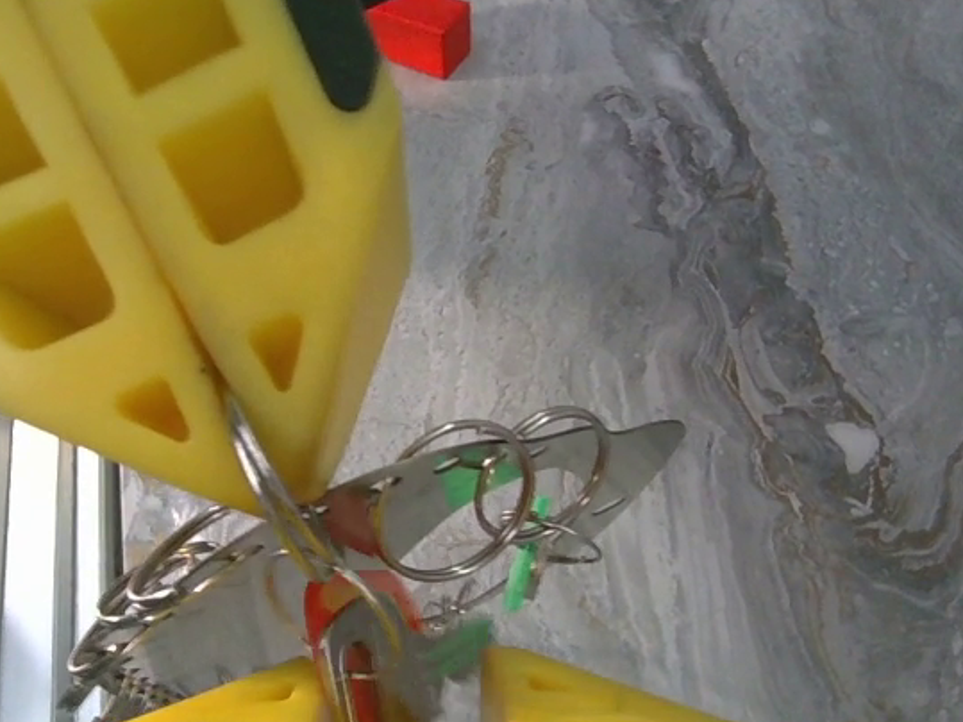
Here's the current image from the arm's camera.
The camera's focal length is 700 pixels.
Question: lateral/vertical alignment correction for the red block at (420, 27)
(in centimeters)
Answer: Adjust 0.9 cm right and 10.4 cm up.

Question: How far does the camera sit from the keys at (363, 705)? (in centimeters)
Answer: 9.0 cm.

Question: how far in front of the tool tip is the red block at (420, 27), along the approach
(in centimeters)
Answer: 35.4 cm along the approach axis.

